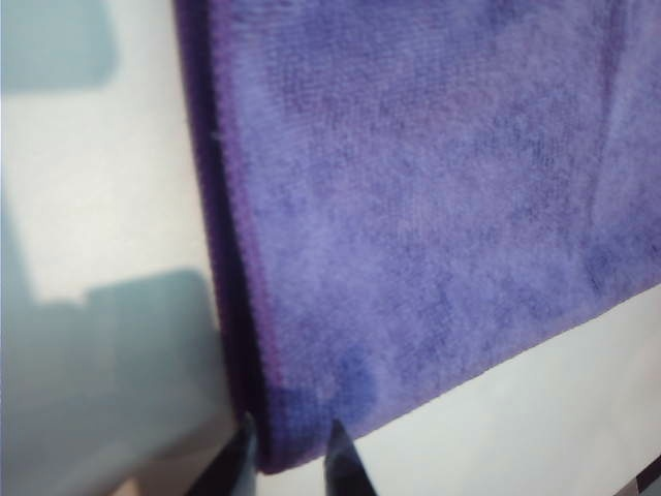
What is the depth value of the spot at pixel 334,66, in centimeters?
11.5 cm.

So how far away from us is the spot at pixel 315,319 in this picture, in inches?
4.9 in.

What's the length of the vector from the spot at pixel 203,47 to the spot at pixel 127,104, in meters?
0.021 m.

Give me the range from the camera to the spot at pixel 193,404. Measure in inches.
4.8 in.

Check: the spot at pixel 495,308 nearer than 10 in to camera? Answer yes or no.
Yes.

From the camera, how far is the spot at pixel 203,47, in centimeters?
10.2 cm.

